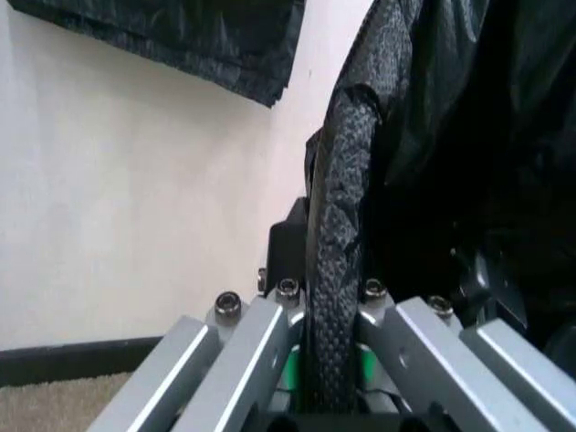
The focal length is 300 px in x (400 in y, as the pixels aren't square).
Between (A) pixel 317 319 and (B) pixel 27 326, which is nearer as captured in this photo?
(A) pixel 317 319

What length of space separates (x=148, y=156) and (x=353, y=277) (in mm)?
397

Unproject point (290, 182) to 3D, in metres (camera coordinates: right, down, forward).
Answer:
(0.005, -0.045, 0.526)

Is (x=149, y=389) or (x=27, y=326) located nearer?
(x=149, y=389)

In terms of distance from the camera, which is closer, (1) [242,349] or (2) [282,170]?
(1) [242,349]

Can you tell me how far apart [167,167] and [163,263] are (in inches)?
4.94

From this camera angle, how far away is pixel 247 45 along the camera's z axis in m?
0.35

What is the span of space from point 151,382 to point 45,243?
44.7 cm

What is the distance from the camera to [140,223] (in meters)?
0.44

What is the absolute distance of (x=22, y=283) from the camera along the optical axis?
0.40 m

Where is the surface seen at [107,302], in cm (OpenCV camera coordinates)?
(-28.6, 10.3, 46.5)

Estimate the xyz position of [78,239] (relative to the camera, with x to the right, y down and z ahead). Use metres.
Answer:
(-0.296, 0.025, 0.413)

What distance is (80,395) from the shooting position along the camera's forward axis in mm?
463

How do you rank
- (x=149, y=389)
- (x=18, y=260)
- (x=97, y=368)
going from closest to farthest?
(x=149, y=389)
(x=18, y=260)
(x=97, y=368)

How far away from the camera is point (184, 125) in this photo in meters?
0.42

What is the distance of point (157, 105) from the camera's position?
0.40m

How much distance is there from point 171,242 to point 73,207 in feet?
0.44

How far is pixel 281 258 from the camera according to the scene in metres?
0.12

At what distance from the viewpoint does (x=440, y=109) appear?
0.398ft

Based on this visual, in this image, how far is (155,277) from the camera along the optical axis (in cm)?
48.4

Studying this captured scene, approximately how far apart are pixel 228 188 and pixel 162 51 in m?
0.19

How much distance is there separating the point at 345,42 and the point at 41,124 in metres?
0.42

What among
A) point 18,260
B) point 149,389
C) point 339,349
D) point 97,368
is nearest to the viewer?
point 149,389
